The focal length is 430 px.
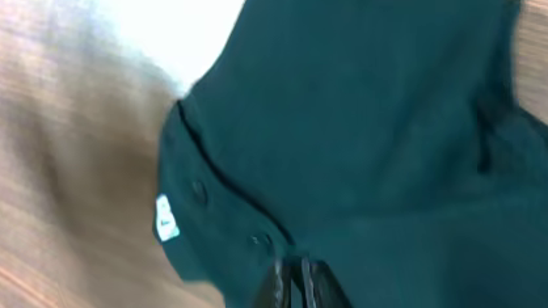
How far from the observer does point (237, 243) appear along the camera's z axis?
0.260m

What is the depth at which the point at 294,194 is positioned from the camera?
0.244 m

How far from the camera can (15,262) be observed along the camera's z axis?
35.7 centimetres

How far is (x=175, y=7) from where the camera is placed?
0.905 feet

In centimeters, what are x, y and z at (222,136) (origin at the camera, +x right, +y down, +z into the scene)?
(-3.1, -1.1, 25.9)

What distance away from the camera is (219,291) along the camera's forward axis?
274mm

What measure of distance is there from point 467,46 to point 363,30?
5.3cm

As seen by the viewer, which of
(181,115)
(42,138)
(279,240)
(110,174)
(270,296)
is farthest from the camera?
(42,138)

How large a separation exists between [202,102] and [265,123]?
0.152ft

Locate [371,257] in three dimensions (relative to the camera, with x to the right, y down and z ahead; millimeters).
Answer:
(53, 56, 232)

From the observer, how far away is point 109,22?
0.298m

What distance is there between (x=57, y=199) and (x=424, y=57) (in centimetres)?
28.1

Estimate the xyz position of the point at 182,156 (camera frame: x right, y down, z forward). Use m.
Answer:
(-0.056, 0.001, 0.271)

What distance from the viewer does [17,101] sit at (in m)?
0.339

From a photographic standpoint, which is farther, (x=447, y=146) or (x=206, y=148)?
(x=206, y=148)

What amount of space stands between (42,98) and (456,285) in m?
0.309

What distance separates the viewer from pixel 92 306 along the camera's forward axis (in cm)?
33.0

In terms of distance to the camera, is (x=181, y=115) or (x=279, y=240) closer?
(x=279, y=240)

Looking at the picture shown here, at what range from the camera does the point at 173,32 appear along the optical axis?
278 millimetres

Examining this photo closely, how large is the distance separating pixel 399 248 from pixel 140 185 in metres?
0.177

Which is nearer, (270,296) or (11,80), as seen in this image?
(270,296)

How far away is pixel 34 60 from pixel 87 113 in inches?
2.51

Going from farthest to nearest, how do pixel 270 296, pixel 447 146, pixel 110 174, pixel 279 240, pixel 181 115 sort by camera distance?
pixel 110 174
pixel 181 115
pixel 279 240
pixel 447 146
pixel 270 296
